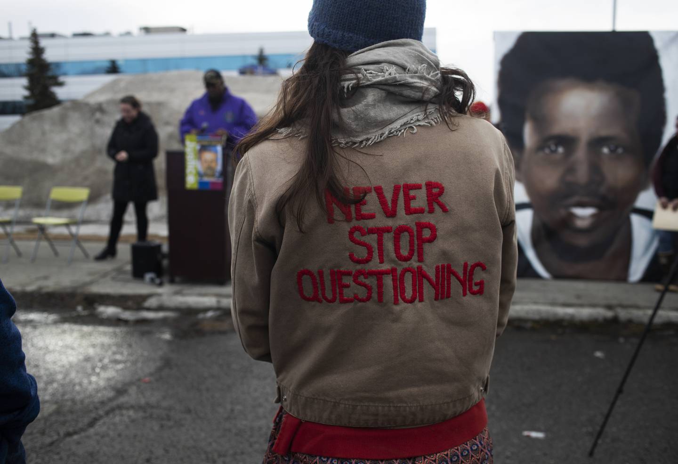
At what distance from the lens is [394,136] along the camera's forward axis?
132 centimetres

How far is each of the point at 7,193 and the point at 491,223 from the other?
8.78 meters

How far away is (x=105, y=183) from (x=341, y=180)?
10.7m

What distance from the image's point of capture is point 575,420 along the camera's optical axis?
3.52m

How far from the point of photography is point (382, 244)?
1.31m

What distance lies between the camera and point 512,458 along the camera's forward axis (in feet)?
10.3

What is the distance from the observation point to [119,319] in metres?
5.61

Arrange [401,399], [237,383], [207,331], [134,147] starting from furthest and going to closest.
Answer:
1. [134,147]
2. [207,331]
3. [237,383]
4. [401,399]

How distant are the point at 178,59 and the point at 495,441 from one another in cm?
7375

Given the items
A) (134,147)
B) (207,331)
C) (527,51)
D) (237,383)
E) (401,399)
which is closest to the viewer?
(401,399)

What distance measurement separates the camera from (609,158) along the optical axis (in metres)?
6.26

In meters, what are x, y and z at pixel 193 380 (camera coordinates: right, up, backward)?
(-0.97, -0.99, -4.11)

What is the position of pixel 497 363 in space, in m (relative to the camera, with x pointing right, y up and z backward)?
(1.15, -0.96, -4.46)

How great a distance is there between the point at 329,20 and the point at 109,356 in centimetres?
388

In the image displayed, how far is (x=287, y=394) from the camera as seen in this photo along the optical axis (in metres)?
1.39

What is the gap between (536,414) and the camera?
3613 mm

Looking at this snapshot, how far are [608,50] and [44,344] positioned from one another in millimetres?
5846

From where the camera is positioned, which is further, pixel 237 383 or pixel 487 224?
pixel 237 383

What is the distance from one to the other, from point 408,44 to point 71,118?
452 inches

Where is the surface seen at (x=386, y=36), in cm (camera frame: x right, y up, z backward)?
(11, 43, -136)

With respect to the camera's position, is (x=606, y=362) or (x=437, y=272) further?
(x=606, y=362)

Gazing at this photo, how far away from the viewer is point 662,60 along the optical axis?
20.3ft

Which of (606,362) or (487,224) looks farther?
(606,362)
